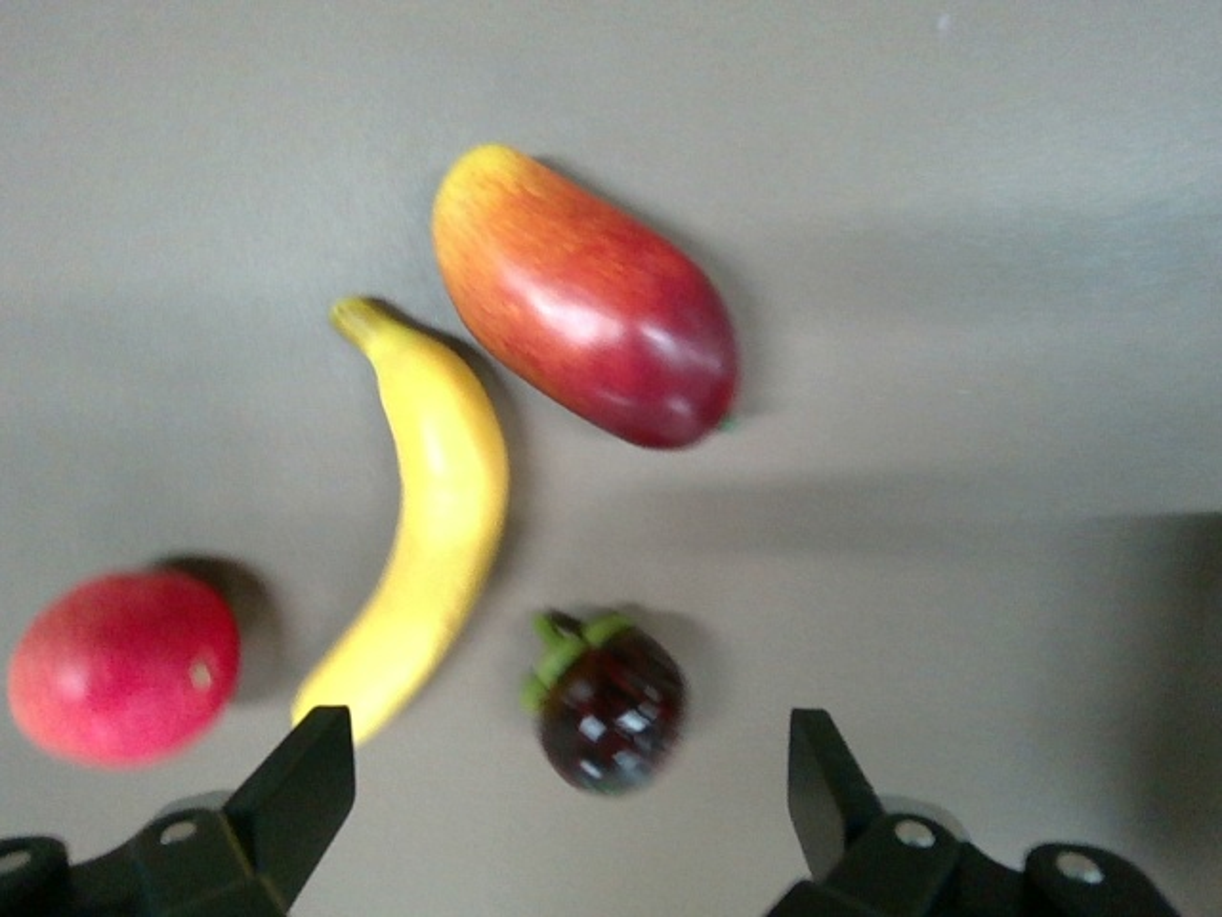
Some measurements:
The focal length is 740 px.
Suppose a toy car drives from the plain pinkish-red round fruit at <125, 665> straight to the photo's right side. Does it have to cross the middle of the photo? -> yes
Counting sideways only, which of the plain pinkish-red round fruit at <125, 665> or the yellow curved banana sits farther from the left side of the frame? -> the yellow curved banana
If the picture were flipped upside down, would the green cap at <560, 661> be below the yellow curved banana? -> no
